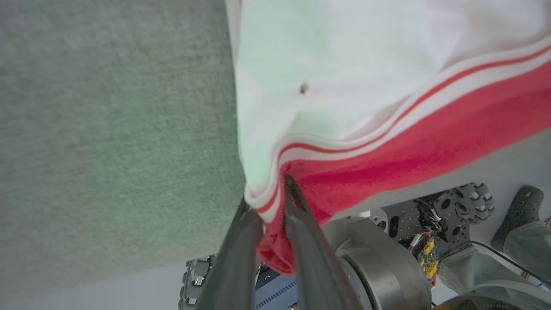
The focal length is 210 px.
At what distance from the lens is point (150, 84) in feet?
0.252

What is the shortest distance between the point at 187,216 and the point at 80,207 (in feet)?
0.154

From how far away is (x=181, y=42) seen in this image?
7.3cm

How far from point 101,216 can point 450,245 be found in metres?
0.755

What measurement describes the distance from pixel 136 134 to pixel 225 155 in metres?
0.037

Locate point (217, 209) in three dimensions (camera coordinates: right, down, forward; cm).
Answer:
(-3.0, 3.3, 11.2)

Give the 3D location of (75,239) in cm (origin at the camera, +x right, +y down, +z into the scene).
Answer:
(-9.5, 4.5, 9.8)

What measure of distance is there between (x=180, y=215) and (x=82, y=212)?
0.141 ft

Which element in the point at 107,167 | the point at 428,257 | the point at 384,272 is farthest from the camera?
the point at 428,257

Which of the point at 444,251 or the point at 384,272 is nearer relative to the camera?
the point at 384,272

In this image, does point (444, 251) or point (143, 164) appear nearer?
point (143, 164)

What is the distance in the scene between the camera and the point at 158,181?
9.6 centimetres

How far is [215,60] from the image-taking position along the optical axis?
3.06 inches

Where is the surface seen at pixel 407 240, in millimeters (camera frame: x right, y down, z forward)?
(353, 246, 540)

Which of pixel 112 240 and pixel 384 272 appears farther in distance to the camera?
pixel 384 272

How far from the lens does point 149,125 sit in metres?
0.083

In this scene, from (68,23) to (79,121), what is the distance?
3.4 centimetres

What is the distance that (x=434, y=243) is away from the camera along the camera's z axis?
544 mm

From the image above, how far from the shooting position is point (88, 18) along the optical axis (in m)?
0.065

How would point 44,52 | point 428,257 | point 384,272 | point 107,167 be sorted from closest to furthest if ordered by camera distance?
point 44,52 → point 107,167 → point 384,272 → point 428,257

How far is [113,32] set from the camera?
0.068 metres

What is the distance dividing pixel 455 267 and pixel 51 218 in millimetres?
798

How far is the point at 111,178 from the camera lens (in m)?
0.090
